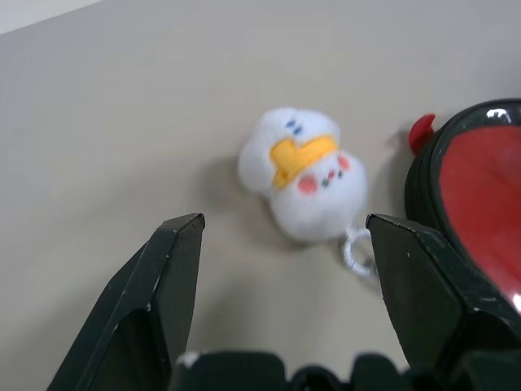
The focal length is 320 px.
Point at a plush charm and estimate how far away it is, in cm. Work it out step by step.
Pixel: (294, 163)
Edges: (280, 226), (356, 158)
Size in the image = √((356 − 280)² + (226 − 158)²) = 102 px
Actual size ≈ 4.9 cm
Depth = focal length × actual size ÷ size in the image = 320 × 4.9 ÷ 102 = 15.4 cm
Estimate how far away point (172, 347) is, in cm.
6.8
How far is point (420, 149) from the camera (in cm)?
18.8
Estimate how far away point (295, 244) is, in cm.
15.4
